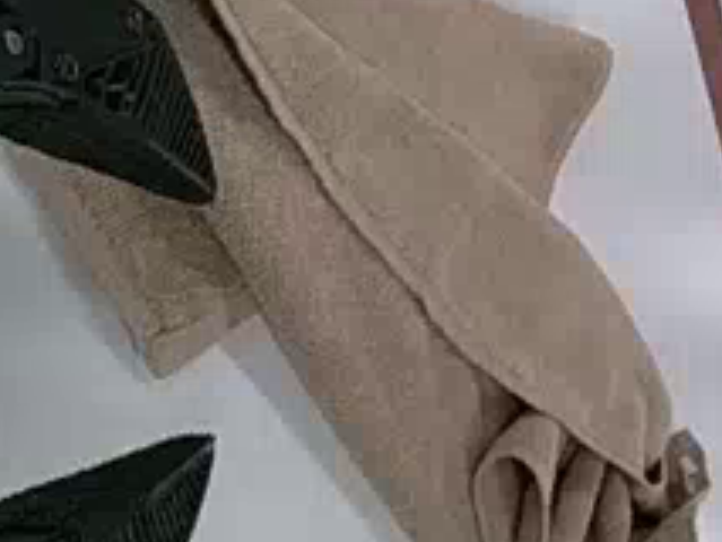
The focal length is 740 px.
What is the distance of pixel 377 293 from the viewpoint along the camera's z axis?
31.6cm

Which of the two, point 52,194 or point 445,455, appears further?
point 445,455

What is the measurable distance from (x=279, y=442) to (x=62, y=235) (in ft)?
0.366

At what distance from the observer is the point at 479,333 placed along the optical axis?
0.357 metres

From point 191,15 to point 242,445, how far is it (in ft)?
0.496

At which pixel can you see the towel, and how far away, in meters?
(438, 255), 0.337 meters

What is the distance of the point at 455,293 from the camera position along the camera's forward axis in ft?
1.135

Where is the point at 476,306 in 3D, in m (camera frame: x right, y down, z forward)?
(0.057, 0.018, 0.355)

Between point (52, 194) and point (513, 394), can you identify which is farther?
point (513, 394)

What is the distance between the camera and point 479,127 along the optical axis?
0.370 m

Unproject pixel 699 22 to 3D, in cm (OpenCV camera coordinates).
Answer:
(132.0, -97.8, 274.9)

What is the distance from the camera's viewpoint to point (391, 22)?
32.9 centimetres

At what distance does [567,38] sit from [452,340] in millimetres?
187

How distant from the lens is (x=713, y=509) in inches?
25.94

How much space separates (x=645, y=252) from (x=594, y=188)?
0.298ft

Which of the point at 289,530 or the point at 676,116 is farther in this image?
the point at 676,116

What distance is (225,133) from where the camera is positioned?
0.264 meters

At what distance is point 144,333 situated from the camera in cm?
25.1
